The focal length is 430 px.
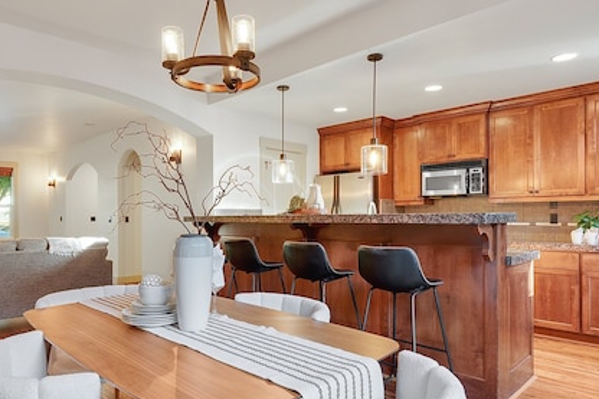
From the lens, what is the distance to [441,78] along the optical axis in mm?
3910

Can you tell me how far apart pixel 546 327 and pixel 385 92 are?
2.64m

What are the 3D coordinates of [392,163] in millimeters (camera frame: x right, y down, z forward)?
(1152, -446, 5573)

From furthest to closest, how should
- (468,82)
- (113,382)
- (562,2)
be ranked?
(468,82) → (562,2) → (113,382)

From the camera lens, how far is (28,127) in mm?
6365

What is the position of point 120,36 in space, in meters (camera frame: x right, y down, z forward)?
(-1.39, -1.25, 3.29)

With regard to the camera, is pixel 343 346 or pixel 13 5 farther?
pixel 13 5

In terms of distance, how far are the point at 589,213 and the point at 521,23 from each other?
2451 millimetres

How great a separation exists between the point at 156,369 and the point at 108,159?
6469 millimetres

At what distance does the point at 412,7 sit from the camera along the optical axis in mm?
2839

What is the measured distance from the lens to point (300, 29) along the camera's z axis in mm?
3329

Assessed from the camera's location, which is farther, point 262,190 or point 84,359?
point 262,190

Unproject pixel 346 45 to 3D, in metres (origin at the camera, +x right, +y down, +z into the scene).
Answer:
(0.33, -1.11, 3.19)

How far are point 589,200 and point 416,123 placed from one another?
1.93 meters

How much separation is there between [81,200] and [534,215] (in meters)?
7.74

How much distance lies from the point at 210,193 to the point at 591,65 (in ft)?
11.3

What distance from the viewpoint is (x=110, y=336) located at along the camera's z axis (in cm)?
140

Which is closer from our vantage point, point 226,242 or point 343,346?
point 343,346

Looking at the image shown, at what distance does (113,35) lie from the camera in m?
3.26

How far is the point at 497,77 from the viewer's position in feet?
12.8

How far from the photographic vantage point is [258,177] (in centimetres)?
499

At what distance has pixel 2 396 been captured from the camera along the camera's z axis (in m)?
0.91

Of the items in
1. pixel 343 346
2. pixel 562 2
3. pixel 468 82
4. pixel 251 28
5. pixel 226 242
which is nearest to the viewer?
pixel 343 346
